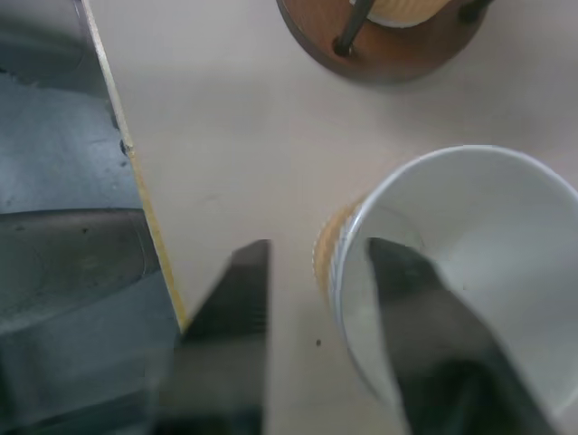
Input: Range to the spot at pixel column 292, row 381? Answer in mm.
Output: 169 mm
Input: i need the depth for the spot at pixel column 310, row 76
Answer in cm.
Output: 17.2 cm
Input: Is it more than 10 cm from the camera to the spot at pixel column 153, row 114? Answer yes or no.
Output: Yes
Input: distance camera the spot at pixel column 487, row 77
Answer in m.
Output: 0.182 m
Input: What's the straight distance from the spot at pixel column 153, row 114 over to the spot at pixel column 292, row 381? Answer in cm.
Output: 14.1 cm
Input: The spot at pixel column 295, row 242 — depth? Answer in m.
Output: 0.172 m
